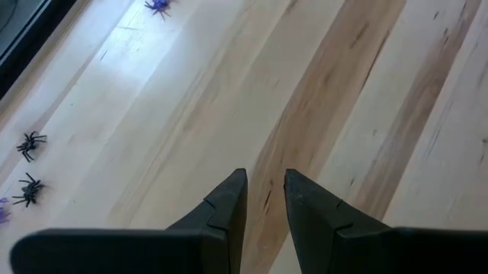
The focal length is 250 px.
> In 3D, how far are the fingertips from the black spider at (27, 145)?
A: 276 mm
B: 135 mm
A
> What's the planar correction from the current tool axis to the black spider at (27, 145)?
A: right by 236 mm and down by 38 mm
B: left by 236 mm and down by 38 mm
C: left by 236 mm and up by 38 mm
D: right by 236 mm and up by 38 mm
B
